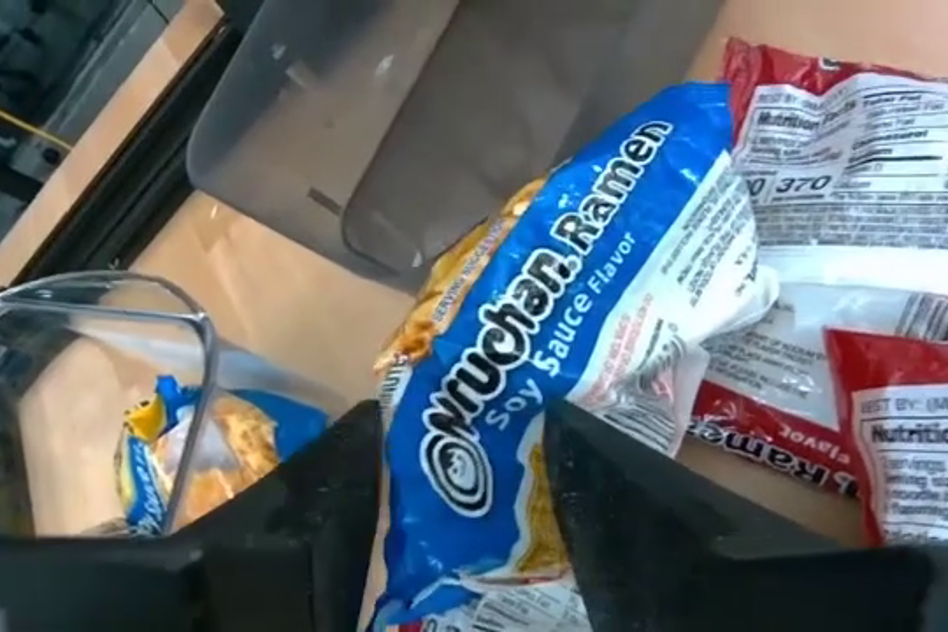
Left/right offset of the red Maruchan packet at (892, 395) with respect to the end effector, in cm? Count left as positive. -9.3
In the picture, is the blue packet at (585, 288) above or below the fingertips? above
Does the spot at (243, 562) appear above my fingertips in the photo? no
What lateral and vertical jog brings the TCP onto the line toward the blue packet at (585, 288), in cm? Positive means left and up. (-2.5, +2.3)
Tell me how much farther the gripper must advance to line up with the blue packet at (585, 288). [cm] 1.2
